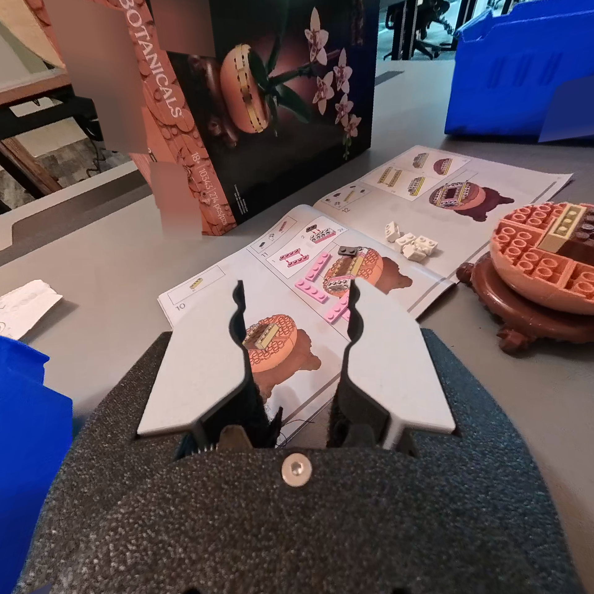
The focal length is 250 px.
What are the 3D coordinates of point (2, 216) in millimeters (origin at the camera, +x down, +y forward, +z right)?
(-136, 424, -500)

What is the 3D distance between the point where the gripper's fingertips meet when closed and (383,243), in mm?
129

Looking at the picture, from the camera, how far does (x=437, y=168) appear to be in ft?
1.005

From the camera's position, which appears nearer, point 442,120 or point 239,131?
point 239,131

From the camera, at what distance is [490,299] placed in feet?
0.517

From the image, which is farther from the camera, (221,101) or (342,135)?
(342,135)

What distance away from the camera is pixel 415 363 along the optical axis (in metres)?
0.077

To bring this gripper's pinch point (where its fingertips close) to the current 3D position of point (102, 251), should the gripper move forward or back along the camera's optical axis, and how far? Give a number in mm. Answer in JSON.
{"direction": "forward", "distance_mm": 163}

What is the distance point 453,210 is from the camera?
25.2 centimetres

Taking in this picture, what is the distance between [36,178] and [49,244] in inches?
93.86

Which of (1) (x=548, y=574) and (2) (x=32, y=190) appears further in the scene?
(2) (x=32, y=190)

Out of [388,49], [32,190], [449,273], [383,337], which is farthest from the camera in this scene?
[388,49]

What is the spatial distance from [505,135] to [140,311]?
0.469 metres

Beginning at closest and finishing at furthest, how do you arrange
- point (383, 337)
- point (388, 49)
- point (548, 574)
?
point (548, 574) → point (383, 337) → point (388, 49)

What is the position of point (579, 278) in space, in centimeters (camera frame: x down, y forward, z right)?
(-0.9, 12.3, 13.9)

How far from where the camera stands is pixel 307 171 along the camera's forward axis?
0.318 metres

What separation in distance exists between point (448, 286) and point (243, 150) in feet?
0.748

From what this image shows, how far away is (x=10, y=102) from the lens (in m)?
1.059

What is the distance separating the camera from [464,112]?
1.030ft

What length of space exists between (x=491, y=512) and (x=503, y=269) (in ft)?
0.454

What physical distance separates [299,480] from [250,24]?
0.300 m

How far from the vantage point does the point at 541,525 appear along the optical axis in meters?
0.045

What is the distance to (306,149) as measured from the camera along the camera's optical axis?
11.79 inches

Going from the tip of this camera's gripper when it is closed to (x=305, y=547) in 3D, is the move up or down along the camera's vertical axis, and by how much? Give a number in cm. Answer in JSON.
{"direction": "down", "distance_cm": 4.9}

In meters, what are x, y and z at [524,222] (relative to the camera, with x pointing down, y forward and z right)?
(-0.046, 0.155, 0.141)

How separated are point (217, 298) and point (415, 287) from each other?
0.150 metres

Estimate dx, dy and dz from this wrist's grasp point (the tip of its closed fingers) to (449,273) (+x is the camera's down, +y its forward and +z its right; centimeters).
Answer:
(-1.0, 5.9, 12.4)
